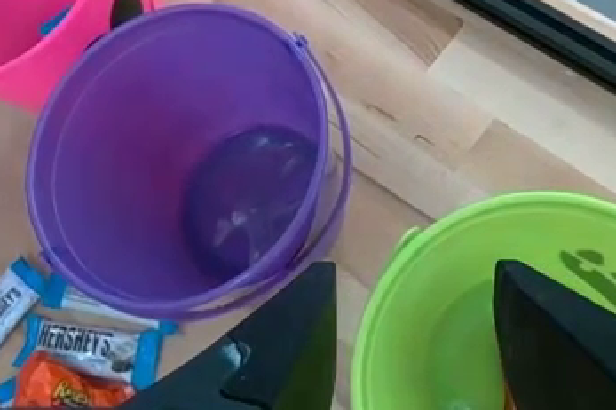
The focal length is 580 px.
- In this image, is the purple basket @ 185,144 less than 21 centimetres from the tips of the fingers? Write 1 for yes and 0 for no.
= 0
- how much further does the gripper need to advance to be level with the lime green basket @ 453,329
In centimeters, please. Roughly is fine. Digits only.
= 18
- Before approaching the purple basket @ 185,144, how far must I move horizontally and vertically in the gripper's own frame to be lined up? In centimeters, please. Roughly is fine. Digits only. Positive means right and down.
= -13, 4
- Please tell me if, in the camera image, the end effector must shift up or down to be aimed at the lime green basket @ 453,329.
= down
